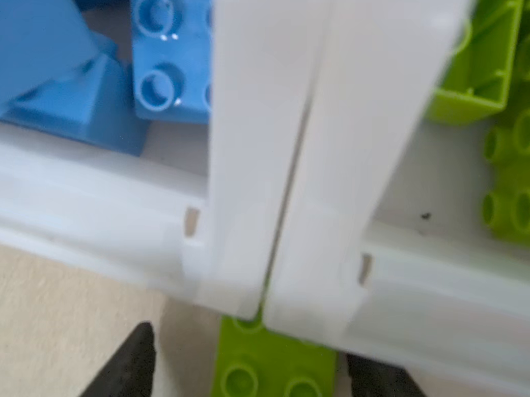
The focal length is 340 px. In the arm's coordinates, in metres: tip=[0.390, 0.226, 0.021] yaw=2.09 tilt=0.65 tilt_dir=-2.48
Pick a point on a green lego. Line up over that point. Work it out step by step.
Green lego: pixel (272, 390)
Going straight down, the gripper lands at: (248, 353)
Gap right in the image ≈ 0.006 m
Gap up in the image ≈ -0.007 m
Image right, in the arm's axes = (cos(yaw), sin(yaw)) = (cos(2.09), sin(2.09)) = (-0.496, 0.868)
Image up, in the arm's axes = (-sin(yaw), cos(yaw)) = (-0.868, -0.496)
Move = gap right * image right + gap up * image up = 0.006 * (-0.496, 0.868) + (-0.007) * (-0.868, -0.496) = (0.003, 0.009) m
New position = tip + move = (0.390, 0.226) + (0.003, 0.009) = (0.393, 0.235) m
Distance to move = sqrt(0.003^2 + 0.009^2) = 0.009 m
Lined up before the move (within 0.02 m)? 0.009 < 0.02, so yes
